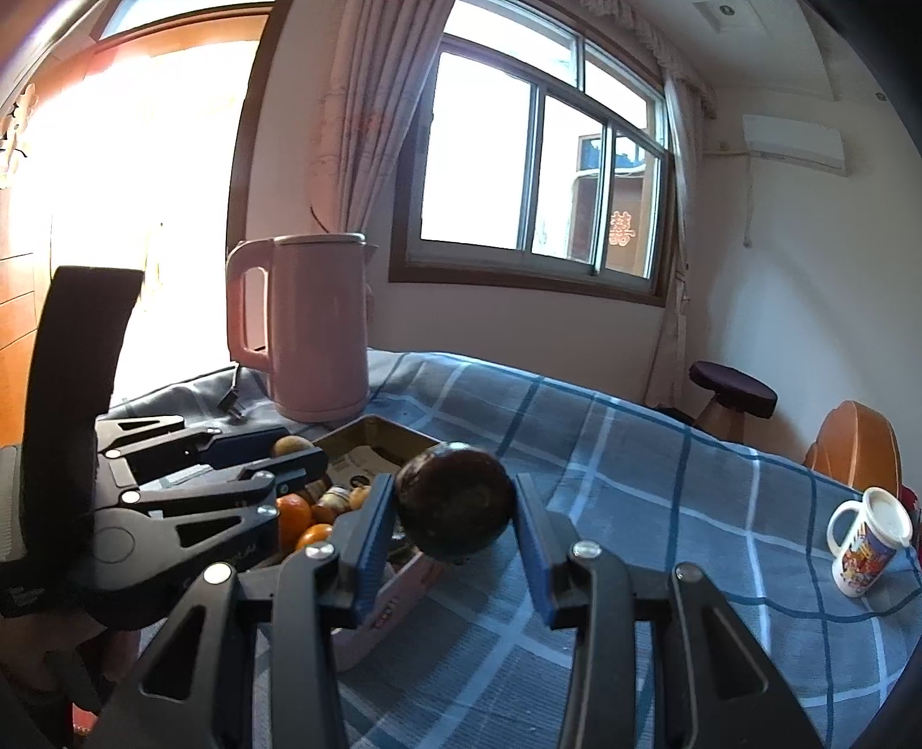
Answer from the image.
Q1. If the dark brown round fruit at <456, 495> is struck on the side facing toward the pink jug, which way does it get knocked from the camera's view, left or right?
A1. Right

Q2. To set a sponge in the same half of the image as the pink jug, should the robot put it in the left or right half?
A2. Left

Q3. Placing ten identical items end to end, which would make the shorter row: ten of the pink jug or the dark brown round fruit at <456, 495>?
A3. The dark brown round fruit

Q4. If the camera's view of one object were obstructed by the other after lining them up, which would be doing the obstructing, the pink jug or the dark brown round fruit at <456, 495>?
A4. The dark brown round fruit

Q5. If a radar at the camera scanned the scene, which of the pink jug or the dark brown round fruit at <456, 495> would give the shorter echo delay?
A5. The dark brown round fruit

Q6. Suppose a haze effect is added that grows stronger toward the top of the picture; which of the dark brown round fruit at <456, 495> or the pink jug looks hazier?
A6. The pink jug

